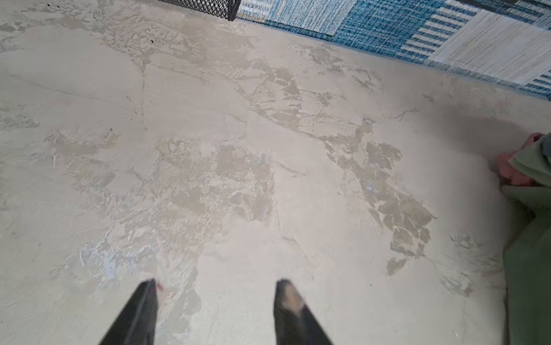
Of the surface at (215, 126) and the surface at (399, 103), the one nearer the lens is the surface at (215, 126).
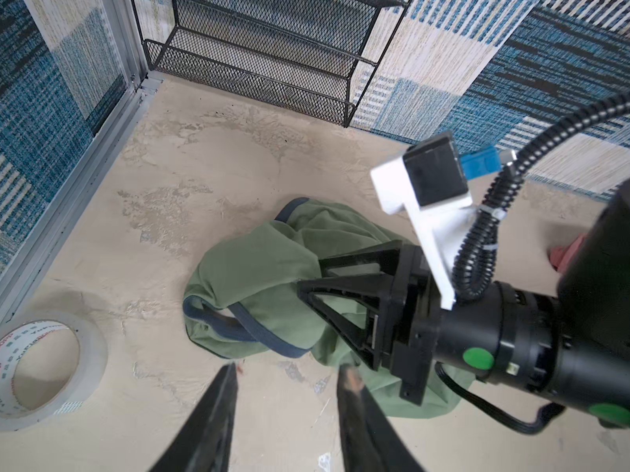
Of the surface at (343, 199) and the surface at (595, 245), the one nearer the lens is the surface at (595, 245).
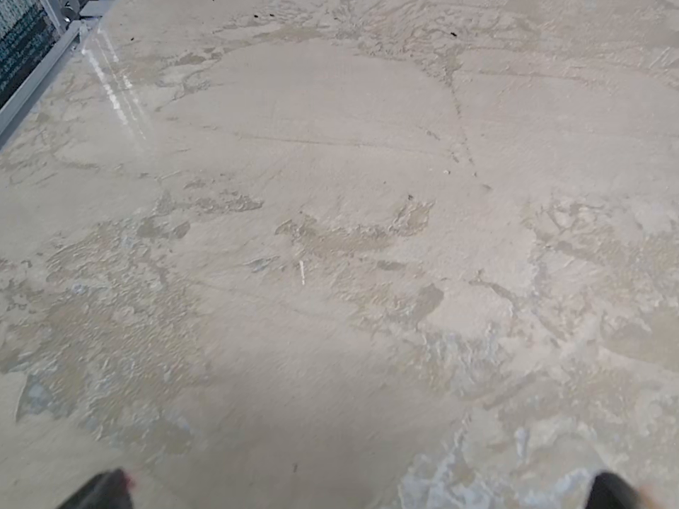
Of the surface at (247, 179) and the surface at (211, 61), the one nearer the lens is the surface at (247, 179).
